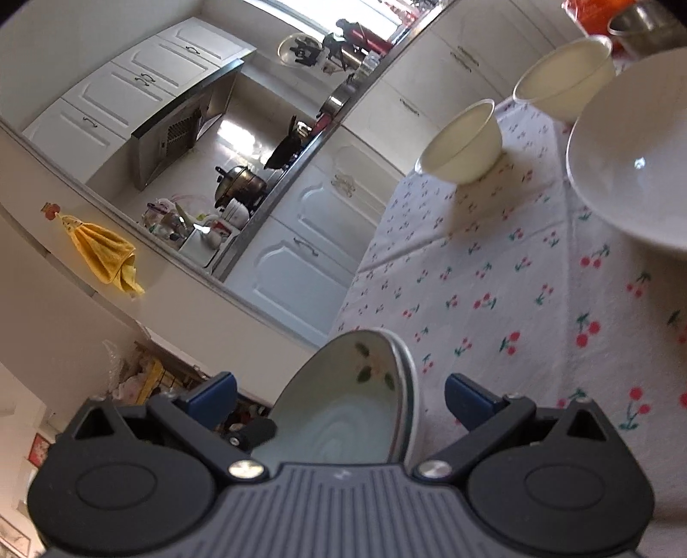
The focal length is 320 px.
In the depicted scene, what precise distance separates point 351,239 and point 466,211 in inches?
46.47

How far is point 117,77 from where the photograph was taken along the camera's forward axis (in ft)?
3.537

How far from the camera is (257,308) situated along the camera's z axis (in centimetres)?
90.3

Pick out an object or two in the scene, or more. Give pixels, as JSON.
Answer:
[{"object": "large white bowl", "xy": [636, 150]}, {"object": "metal cup", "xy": [644, 26]}, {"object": "cream bowls", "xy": [463, 146]}]

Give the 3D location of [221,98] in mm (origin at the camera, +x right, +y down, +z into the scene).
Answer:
(-730, -1206, 1553)

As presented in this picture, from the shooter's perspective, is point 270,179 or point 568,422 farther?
point 270,179

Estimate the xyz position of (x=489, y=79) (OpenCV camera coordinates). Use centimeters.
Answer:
(63.0, -95.2, 104.1)

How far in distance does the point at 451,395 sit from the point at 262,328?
83.3 cm

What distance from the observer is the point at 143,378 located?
110.0cm

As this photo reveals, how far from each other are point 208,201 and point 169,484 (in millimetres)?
1764

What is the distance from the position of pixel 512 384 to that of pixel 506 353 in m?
0.019

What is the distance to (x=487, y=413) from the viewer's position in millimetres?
90

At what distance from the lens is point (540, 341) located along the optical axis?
0.416ft

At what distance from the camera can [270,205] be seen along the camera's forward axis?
1.243 meters

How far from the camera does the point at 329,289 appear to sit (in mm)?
1304

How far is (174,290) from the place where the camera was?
2.603ft

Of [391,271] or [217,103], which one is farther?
[217,103]

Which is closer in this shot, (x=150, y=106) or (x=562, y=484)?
(x=562, y=484)
